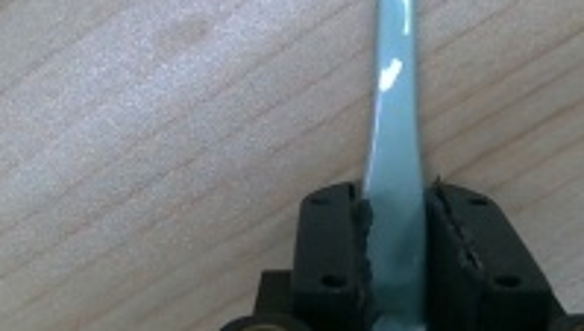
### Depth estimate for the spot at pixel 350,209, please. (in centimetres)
approximately 8.6 centimetres

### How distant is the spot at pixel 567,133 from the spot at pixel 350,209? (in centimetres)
approximately 4.4 centimetres

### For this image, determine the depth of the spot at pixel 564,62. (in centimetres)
approximately 10.3 centimetres

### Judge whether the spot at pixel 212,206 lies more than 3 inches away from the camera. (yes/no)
yes

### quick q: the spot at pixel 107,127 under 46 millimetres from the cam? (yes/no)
no

